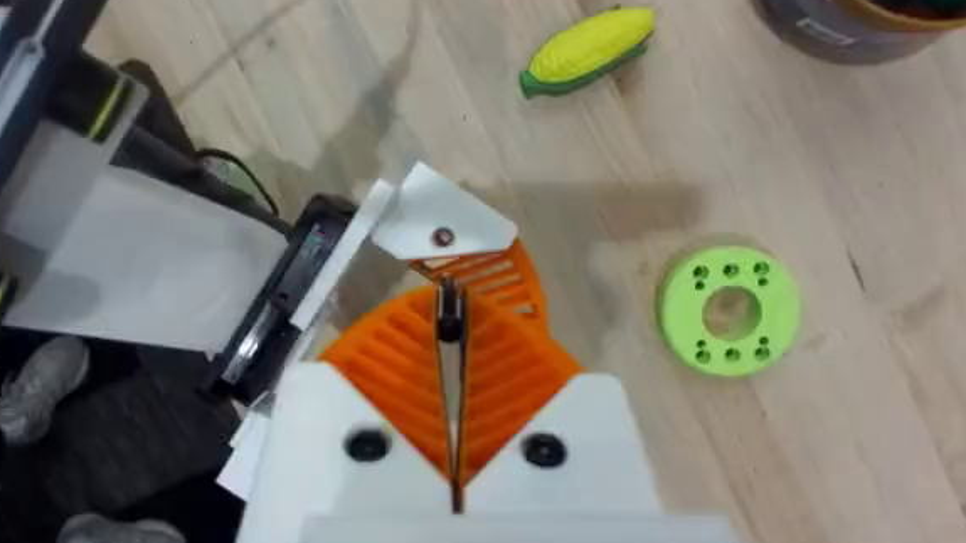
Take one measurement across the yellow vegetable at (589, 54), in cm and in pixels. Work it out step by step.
Actual size ≈ 3.6 cm
Edges: (574, 25), (601, 76)
Apparent size = √((601 - 574)² + (76 - 25)²) = 58 px
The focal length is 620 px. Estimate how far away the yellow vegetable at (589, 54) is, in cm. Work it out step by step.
Depth = focal length · actual size / apparent size = 620 · 3.6 / 58 = 38.5 cm
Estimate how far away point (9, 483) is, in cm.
155.9
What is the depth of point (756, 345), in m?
0.411
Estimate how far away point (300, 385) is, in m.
0.132
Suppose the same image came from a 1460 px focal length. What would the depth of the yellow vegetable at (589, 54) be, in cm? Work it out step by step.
Depth = focal length · actual size / apparent size = 1460 · 3.6 / 58 = 90.6 cm
